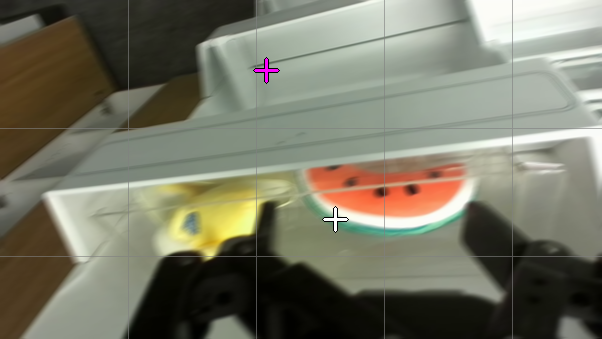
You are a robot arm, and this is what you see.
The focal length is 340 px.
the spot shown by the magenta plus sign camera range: 622 mm
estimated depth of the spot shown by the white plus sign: 266 mm
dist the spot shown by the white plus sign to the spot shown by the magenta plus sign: 426 mm
